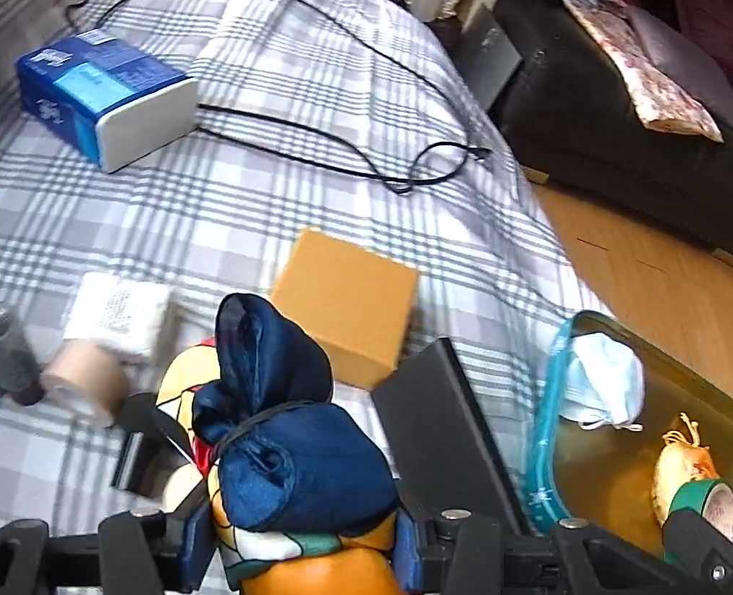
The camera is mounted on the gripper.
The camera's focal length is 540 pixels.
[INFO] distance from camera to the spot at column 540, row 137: 45.3in
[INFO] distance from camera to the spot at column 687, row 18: 71.3in
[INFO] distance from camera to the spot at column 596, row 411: 15.4in
